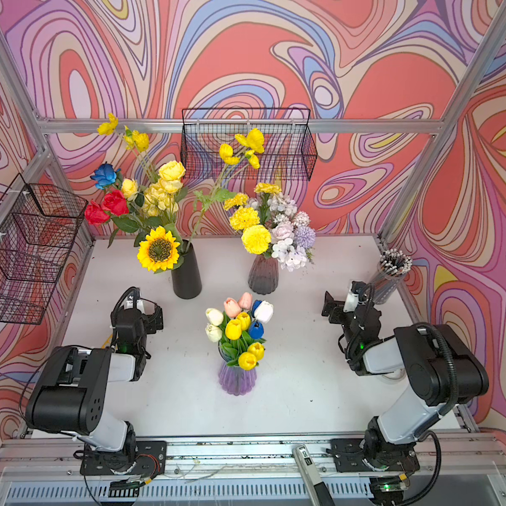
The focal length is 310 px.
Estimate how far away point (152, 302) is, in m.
0.808
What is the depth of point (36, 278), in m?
0.764
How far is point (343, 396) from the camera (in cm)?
84.5
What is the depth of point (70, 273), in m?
1.124
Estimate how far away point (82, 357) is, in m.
0.527
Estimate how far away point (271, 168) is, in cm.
104.4
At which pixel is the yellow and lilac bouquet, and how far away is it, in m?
(268, 220), 0.919 m
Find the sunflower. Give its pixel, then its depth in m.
(159, 250), 0.669 m
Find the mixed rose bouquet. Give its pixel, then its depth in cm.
(151, 196), 76.4 cm
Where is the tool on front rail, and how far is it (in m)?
(304, 464), 0.708 m
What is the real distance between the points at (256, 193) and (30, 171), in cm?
64.3
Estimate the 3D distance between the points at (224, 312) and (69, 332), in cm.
58.5
